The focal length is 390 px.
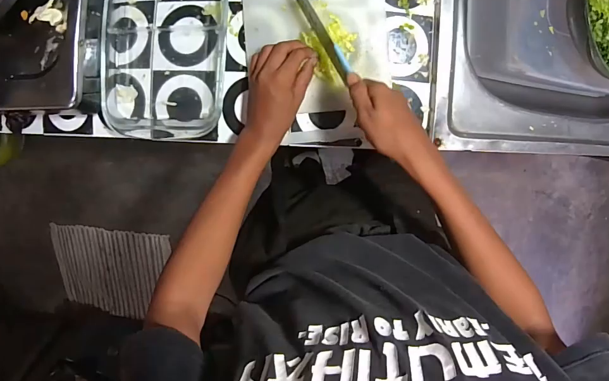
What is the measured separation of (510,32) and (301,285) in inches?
18.04

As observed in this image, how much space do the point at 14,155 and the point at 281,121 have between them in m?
1.383

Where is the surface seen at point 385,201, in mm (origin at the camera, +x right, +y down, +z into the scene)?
(118, 17, 563)

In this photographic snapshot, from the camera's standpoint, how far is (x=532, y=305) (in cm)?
34.4

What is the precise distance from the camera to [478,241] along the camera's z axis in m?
0.365

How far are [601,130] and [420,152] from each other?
0.481 meters

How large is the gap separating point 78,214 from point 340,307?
1414mm

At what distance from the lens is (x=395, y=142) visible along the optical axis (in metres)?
0.392

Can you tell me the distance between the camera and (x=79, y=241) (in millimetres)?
1403

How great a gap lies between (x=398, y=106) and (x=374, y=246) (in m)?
0.151

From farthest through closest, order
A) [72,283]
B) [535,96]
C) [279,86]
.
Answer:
[72,283], [535,96], [279,86]

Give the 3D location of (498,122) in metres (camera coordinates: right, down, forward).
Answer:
(0.302, -0.100, 0.546)

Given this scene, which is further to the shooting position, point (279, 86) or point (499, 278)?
point (279, 86)

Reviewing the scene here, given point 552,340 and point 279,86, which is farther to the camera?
point 279,86

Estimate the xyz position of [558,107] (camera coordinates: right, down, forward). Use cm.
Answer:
(43.8, -13.4, 55.6)

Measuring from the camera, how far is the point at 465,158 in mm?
1366

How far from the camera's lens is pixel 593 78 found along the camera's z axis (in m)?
0.508

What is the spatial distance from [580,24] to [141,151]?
138.6cm

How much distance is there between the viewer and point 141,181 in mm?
1391

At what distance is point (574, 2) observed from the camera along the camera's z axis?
422mm

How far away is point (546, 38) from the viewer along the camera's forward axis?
19.15 inches

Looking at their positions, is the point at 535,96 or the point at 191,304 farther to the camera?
the point at 535,96

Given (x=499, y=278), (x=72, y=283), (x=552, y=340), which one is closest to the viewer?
(x=552, y=340)
